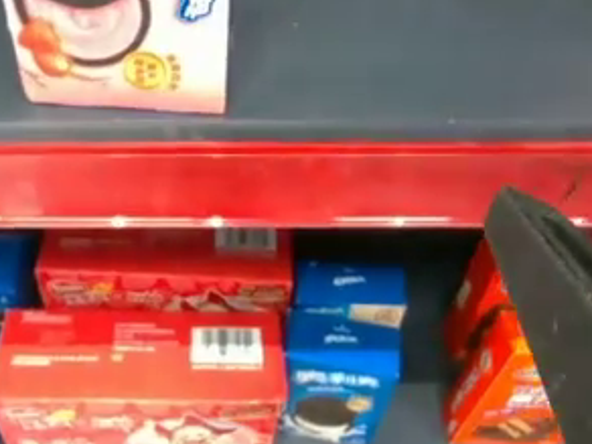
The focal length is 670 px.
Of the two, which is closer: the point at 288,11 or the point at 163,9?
the point at 163,9

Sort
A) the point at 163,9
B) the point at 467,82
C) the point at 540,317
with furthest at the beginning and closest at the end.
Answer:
the point at 467,82
the point at 163,9
the point at 540,317

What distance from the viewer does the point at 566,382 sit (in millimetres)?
116

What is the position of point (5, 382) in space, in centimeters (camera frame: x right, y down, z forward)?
(-24.3, 13.5, 51.5)

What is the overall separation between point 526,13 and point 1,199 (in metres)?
0.31

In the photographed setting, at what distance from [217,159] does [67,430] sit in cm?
35.3

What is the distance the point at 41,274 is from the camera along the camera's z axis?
582 millimetres

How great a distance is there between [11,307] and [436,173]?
455 millimetres

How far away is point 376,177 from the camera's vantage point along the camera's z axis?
1.068 feet

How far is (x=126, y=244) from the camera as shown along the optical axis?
605 millimetres

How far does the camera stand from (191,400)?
537 millimetres

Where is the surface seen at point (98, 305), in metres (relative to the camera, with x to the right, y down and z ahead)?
(-0.189, 0.079, 0.605)

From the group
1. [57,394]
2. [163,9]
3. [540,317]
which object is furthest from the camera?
[57,394]

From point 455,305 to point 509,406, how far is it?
120 mm

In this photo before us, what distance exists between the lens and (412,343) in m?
0.73

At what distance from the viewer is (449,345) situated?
725 mm

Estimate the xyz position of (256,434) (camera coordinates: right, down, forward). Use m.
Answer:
(-0.036, 0.187, 0.575)

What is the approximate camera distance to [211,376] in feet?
1.86

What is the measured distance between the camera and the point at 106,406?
52.7 cm

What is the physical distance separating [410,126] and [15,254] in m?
0.46

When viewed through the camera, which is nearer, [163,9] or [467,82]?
[163,9]

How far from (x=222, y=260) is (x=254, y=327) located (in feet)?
0.23

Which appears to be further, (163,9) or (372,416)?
(372,416)
